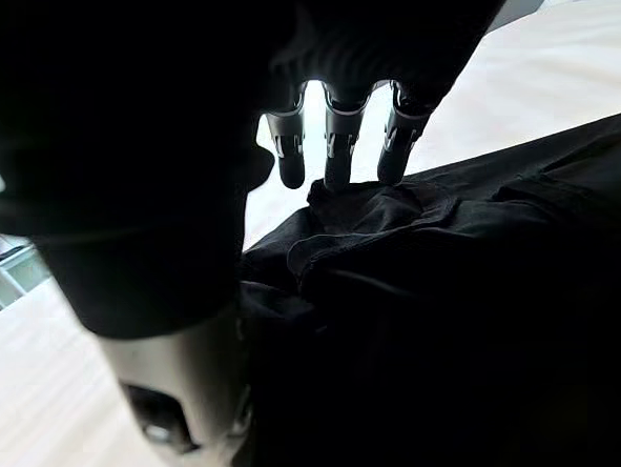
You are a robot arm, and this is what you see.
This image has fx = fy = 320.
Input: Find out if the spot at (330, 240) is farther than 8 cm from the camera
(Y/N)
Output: Y.
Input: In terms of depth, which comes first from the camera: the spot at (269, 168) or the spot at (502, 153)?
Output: The spot at (269, 168).
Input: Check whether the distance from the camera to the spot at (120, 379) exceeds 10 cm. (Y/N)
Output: N.
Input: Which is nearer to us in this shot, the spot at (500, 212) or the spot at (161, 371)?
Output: The spot at (161, 371).
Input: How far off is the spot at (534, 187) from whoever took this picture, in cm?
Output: 20.6 cm.
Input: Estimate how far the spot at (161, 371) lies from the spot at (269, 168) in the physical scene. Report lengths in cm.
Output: 4.8 cm.
